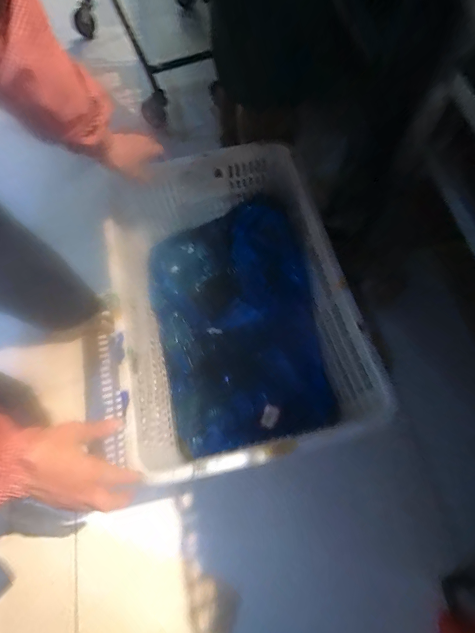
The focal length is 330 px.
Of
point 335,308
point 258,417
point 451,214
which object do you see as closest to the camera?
point 451,214

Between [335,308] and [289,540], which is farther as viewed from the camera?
[289,540]

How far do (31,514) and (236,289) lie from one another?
687 millimetres

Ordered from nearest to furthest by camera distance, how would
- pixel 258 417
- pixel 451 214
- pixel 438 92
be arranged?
pixel 438 92
pixel 451 214
pixel 258 417

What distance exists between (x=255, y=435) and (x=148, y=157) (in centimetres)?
59.6

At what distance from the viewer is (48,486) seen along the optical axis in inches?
13.15

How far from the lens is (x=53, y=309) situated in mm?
859

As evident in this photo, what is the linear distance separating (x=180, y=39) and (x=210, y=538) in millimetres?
2051

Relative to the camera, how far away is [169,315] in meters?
0.765

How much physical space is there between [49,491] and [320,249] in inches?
21.35

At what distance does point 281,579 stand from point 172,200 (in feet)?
2.872

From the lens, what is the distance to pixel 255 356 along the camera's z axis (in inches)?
29.18

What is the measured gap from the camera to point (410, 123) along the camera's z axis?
0.543 metres

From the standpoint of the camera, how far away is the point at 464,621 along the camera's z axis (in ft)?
1.993

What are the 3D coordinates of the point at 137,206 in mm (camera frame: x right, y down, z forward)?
(-236, -261, 781)

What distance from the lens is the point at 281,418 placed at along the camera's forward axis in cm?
71.9

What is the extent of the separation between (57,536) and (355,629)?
65.2 cm

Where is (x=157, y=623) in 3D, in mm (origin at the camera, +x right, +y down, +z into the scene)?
(-160, 613, 659)

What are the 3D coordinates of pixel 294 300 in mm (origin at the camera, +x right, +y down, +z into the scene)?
(124, -35, 712)

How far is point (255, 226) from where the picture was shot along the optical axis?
2.469 ft

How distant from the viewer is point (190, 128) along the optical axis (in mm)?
1226

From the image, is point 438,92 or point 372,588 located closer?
point 438,92

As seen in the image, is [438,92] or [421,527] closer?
[438,92]
